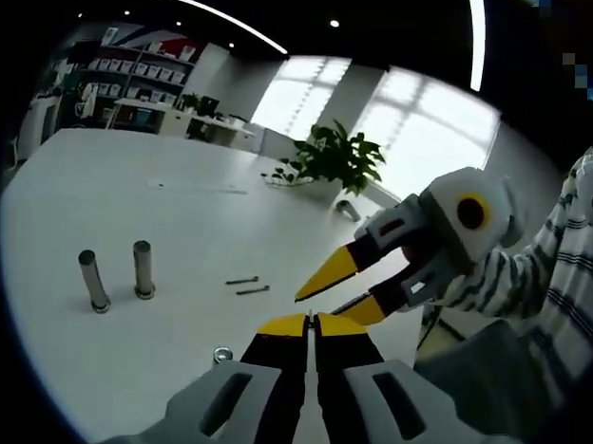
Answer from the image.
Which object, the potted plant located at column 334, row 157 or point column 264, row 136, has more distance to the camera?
Point column 264, row 136

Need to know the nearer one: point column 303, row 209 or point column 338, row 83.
Point column 303, row 209

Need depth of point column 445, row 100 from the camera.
5.5 feet

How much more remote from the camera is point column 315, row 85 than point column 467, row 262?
9.4 feet

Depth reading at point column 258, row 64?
13.0 feet

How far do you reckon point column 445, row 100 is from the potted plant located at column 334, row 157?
7.6 feet

